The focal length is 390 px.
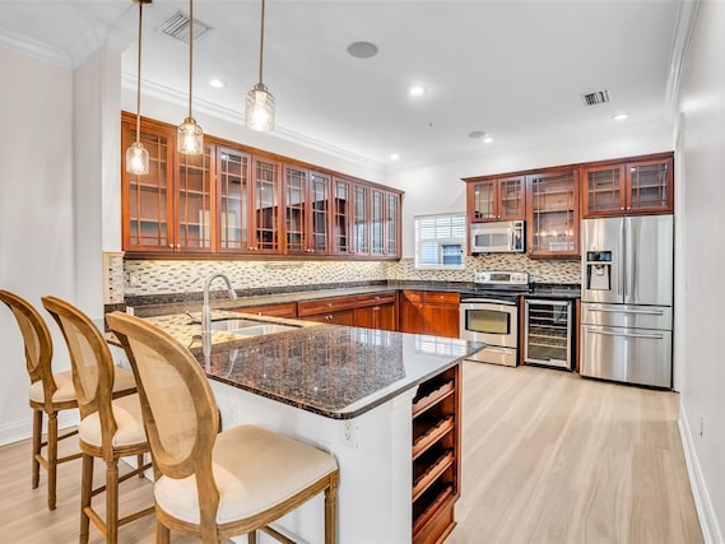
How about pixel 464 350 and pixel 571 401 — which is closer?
pixel 464 350

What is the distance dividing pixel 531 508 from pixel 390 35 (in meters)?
3.09

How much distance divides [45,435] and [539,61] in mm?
4804

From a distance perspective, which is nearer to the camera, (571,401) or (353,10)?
(353,10)

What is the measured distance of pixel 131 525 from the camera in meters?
1.96

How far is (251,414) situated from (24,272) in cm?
248

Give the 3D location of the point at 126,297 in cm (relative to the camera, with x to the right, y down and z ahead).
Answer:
(-208, 23, 356)

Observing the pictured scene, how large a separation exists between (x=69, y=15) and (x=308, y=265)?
333 cm

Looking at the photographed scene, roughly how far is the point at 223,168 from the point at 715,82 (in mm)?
3650

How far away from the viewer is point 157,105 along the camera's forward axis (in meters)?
3.68

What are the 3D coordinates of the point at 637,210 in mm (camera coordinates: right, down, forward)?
(2970, -658, 4162)

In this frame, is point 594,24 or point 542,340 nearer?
point 594,24

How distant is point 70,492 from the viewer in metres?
2.27

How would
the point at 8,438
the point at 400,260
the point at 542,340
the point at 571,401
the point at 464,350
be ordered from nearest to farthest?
the point at 464,350, the point at 8,438, the point at 571,401, the point at 542,340, the point at 400,260

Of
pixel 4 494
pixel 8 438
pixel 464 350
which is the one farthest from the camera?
pixel 8 438

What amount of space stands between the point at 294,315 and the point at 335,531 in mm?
3007

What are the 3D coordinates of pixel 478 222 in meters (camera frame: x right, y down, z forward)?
(1.63, -0.69, 5.47)

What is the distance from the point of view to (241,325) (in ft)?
8.92

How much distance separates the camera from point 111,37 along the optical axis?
9.26ft

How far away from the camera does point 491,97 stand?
3800 mm

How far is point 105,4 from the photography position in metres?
2.52

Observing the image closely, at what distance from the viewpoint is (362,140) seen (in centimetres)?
529

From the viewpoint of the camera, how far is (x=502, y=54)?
3003 mm
